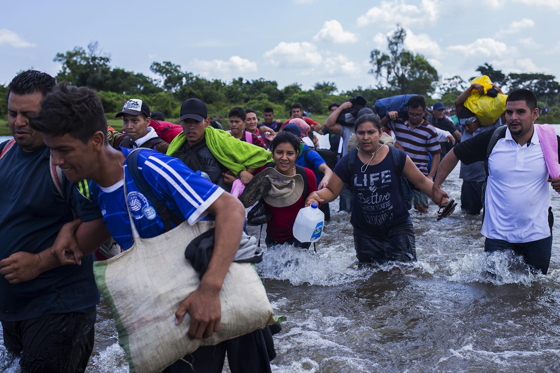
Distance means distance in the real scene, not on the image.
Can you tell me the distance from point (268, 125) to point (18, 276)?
8649mm

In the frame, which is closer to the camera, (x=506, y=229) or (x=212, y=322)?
(x=212, y=322)

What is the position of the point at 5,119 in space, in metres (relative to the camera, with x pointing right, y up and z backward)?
(-21.61, 5.29, -37.39)

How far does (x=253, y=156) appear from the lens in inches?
208

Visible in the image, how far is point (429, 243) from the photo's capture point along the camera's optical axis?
6.91 metres

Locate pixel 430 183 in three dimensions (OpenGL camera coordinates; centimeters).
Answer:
(147, 3, -456)

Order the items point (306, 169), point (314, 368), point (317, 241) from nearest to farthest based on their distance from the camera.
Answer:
point (314, 368), point (306, 169), point (317, 241)

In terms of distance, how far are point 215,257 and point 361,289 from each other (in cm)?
346

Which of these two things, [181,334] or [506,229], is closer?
[181,334]

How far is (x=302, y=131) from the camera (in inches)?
371

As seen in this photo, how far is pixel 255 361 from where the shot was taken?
7.28 feet

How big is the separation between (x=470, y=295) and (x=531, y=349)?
112 centimetres

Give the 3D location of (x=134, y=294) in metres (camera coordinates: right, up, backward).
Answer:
(-0.57, -0.42, -1.85)

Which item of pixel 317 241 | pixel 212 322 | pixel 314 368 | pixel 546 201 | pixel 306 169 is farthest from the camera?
pixel 317 241

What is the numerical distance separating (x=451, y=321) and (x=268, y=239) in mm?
2144

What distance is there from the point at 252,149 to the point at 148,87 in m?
51.2

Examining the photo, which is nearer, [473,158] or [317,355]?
[317,355]

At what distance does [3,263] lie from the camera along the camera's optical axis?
2339 millimetres

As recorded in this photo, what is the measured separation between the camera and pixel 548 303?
4.39m

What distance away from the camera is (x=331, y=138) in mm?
10928

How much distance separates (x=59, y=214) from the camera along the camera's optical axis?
97.9 inches

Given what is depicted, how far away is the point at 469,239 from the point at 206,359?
5860 millimetres

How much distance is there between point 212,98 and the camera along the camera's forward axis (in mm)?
46857
